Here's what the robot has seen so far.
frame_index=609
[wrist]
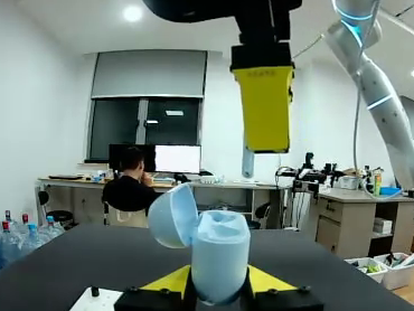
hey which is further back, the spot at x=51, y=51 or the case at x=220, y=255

The spot at x=51, y=51

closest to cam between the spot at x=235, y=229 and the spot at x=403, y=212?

The spot at x=235, y=229

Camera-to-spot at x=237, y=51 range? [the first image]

Roughly 0.101 m

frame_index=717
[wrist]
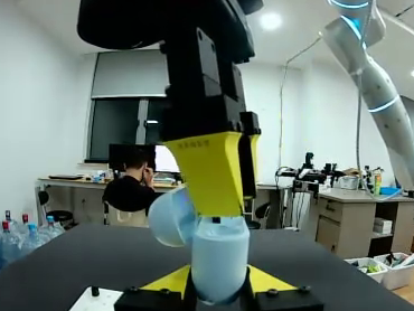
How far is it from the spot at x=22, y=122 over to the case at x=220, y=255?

Roughly 2.622 m

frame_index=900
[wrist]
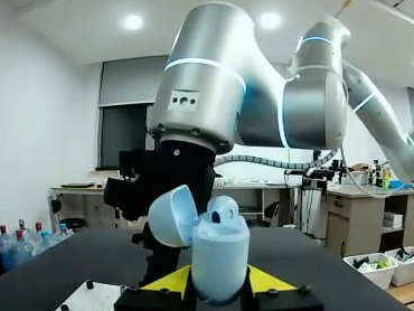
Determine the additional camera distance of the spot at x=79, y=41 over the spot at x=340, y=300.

Roughly 2.081 m

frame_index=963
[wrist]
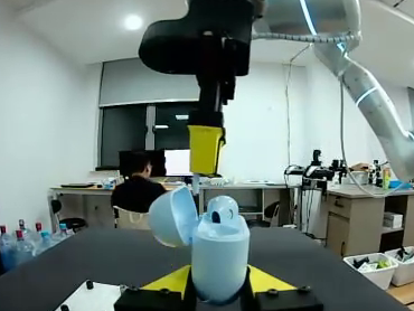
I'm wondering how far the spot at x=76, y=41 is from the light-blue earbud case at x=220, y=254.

Roughly 3.112 m

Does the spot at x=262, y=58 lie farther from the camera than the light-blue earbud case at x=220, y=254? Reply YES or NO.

YES

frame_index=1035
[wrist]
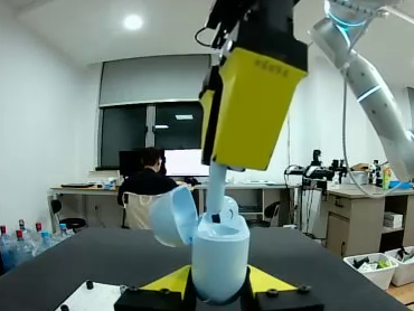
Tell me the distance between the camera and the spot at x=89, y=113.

Roughly 3.061 m

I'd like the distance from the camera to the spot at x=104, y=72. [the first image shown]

Roughly 3.023 m

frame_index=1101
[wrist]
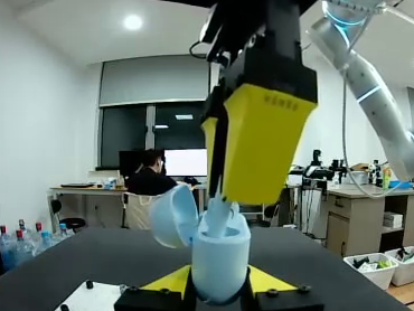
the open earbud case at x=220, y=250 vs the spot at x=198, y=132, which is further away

The spot at x=198, y=132

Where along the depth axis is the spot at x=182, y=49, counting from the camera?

Roughly 2.929 m

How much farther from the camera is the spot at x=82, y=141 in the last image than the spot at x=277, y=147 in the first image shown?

2.895 m

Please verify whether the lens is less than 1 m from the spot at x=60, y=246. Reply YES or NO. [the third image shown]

YES

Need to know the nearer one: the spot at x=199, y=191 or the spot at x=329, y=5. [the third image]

The spot at x=199, y=191

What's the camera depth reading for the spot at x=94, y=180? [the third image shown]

Roughly 2.939 m

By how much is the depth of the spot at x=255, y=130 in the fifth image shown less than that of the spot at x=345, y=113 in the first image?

2.719 m

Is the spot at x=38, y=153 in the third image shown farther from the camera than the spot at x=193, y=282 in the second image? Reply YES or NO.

YES

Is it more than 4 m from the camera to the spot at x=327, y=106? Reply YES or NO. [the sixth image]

NO

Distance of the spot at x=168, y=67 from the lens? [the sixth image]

Roughly 3.099 m

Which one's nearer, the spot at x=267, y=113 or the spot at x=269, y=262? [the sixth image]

The spot at x=267, y=113

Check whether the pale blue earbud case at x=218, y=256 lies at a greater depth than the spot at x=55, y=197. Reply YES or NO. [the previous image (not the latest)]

NO

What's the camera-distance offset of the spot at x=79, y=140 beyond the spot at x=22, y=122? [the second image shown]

Roughly 1.015 m

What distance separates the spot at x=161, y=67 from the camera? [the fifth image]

Roughly 3.104 m

